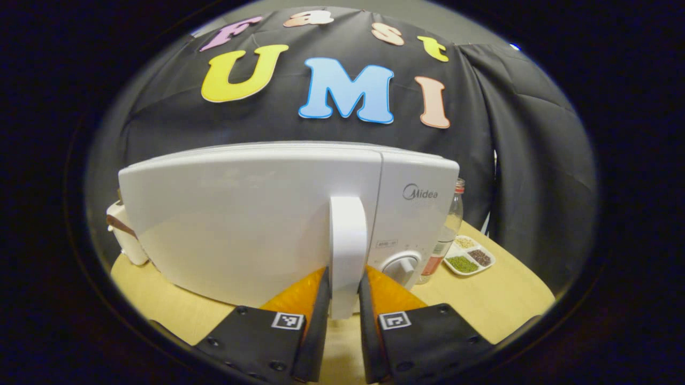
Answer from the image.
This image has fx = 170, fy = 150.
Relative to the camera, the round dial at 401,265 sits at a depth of 139 millimetres.
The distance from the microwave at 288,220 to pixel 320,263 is 52 millimetres.
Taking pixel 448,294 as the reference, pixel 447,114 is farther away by 385 millimetres.
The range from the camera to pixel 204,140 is 414 millimetres.
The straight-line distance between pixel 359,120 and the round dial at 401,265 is 580 millimetres.
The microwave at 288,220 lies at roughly 114 millimetres from the camera.
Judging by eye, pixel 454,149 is 655 millimetres from the camera.
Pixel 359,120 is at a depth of 567 millimetres.
